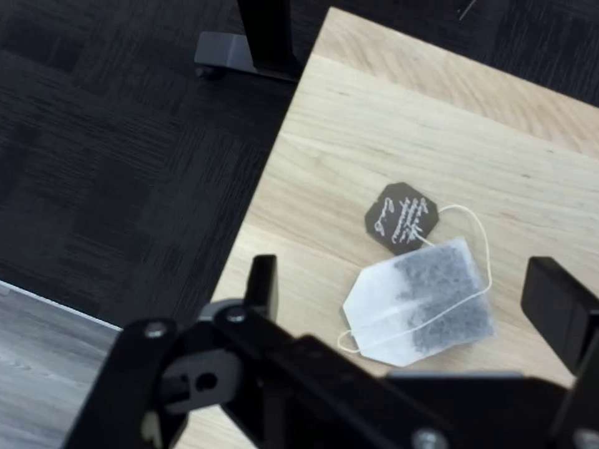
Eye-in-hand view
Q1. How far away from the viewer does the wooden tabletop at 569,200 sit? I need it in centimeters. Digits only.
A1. 20.2

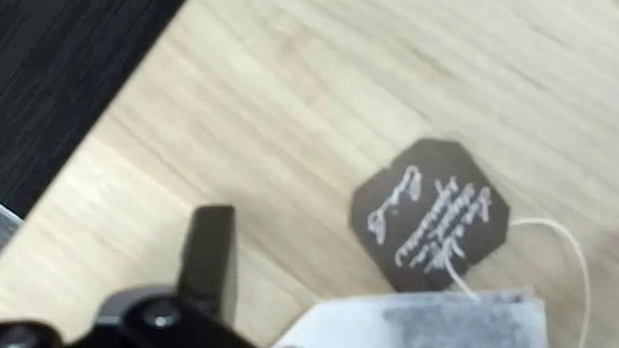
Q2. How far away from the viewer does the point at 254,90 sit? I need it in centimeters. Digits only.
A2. 16.3

